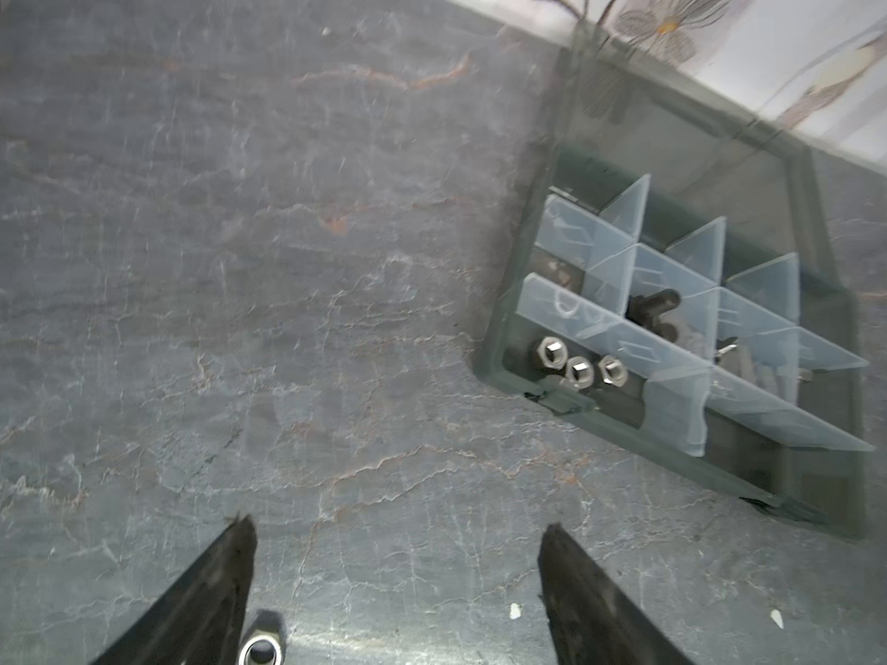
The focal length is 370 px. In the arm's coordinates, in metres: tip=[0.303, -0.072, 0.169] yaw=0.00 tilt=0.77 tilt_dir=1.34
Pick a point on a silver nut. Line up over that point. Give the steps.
Silver nut: at (612, 368)
Going straight down, the gripper lands at: (339, 479)
Offset right in the image ≈ 0.215 m
Offset up in the image ≈ 0.076 m
Image right, in the arm's axes = (cos(yaw), sin(yaw)) = (cos(0.00), sin(0.00)) = (1.000, 0.000)
Image up, in the arm's axes = (-sin(yaw), cos(yaw)) = (0.000, 1.000)
Move = offset right · image right + offset up · image up = 0.215 · (1.000, 0.000) + 0.076 · (0.000, 1.000) = (0.215, 0.076) m
New position = tip + move = (0.303, -0.072) + (0.215, 0.076) = (0.518, 0.004) m
Length of the move = √(0.215² + 0.076²) = 0.228 m
Lined up already (within 0.02 m)? 0.228 ≥ 0.02, so no
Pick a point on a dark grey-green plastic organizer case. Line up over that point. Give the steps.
Dark grey-green plastic organizer case: at (756, 428)
Going straight down, the gripper lands at: (339, 479)
Offset right in the image ≈ 0.351 m
Offset up in the image ≈ 0.032 m
Image right, in the arm's axes = (cos(yaw), sin(yaw)) = (cos(0.00), sin(0.00)) = (1.000, 0.000)
Image up, in the arm's axes = (-sin(yaw), cos(yaw)) = (0.000, 1.000)
Move = offset right · image right + offset up · image up = 0.351 · (1.000, 0.000) + 0.032 · (0.000, 1.000) = (0.351, 0.032) m
New position = tip + move = (0.303, -0.072) + (0.351, 0.032) = (0.654, -0.040) m
Length of the move = √(0.351² + 0.032²) = 0.352 m
Lined up already (within 0.02 m)? 0.352 ≥ 0.02, so no
